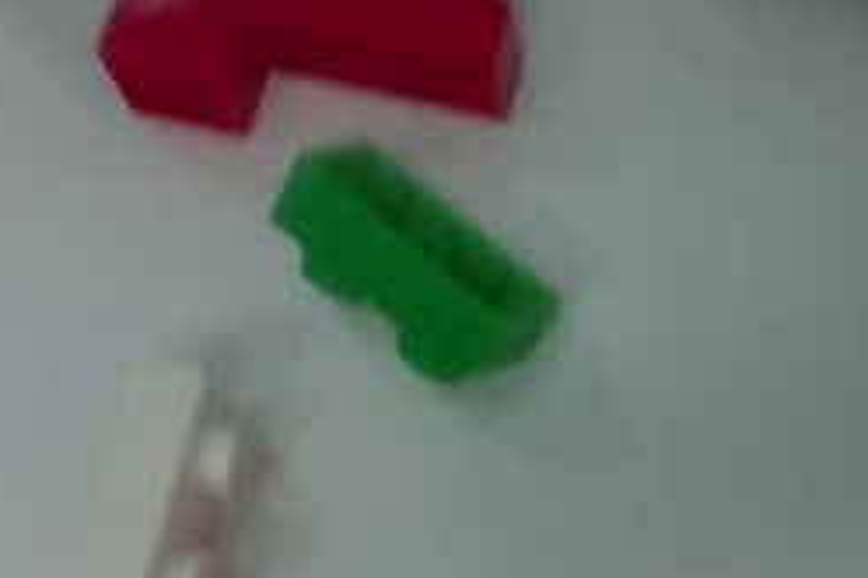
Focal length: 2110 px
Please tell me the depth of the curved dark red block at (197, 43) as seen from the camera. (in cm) 25.3 cm
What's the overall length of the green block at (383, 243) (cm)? 3.4 cm
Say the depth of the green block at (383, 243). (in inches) 9.6 in
